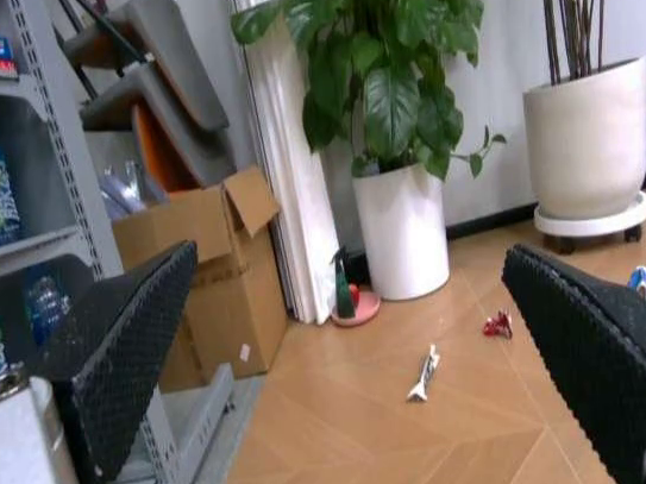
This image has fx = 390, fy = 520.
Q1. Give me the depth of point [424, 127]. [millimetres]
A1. around 1401 mm

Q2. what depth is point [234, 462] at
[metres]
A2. around 1.04 m

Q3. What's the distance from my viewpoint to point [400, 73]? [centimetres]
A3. around 133 cm

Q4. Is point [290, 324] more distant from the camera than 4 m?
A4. no

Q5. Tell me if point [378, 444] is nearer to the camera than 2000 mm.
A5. yes

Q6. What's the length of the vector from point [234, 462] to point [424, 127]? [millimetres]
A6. around 1038 mm

